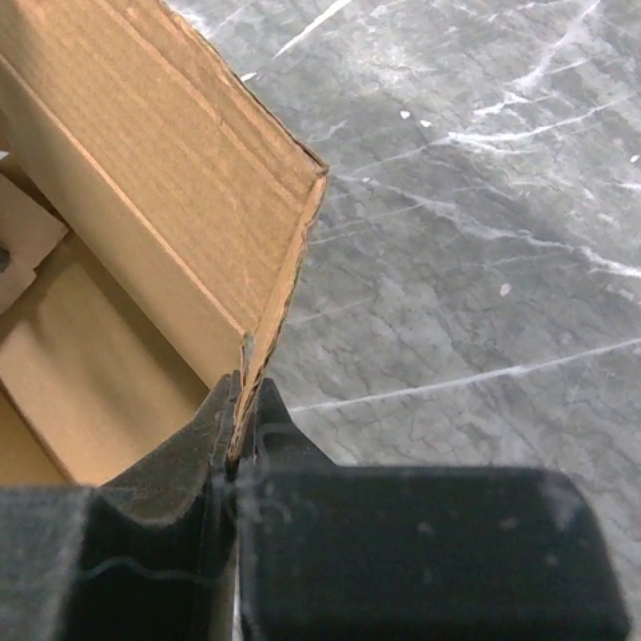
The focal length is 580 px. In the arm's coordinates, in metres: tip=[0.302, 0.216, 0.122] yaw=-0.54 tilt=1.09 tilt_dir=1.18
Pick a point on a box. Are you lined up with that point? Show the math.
Box: pixel (83, 83)
Going straight down, the gripper lands at: (329, 410)
Offset right in the image ≈ -0.036 m
Offset up in the image ≈ 0.076 m
Image right, in the arm's axes = (cos(yaw), sin(yaw)) = (cos(-0.54), sin(-0.54)) = (0.858, -0.514)
Image up, in the arm's axes = (-sin(yaw), cos(yaw)) = (0.514, 0.858)
Move = offset right · image right + offset up · image up = -0.036 · (0.858, -0.514) + 0.076 · (0.514, 0.858) = (0.008, 0.084) m
Target = tip + move = (0.302, 0.216) + (0.008, 0.084) = (0.310, 0.300) m
Length of the move = √(0.008² + 0.084²) = 0.084 m
Lined up (within 0.02 m)? 0.084 ≥ 0.02, so no
